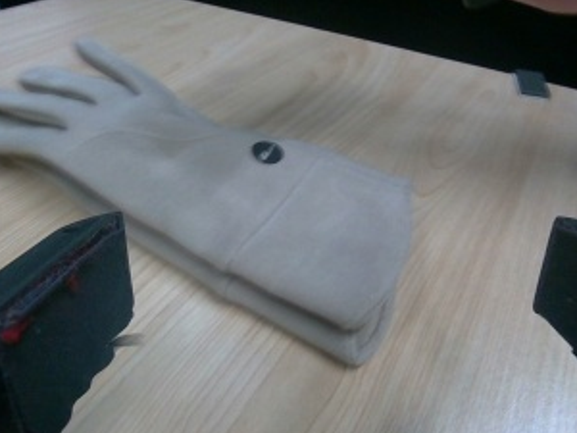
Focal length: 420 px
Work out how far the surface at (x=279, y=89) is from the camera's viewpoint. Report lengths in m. Depth: 0.307 metres.
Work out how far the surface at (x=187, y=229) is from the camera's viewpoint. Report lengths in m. Depth: 0.176 metres.
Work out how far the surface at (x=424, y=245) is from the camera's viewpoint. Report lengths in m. Depth: 0.193 metres.
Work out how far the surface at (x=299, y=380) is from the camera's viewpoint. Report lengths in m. Depth: 0.144 metres.
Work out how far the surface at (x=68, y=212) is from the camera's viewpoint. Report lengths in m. Depth: 0.205 metres.
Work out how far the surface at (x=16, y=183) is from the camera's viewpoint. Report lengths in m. Depth: 0.222 metres.
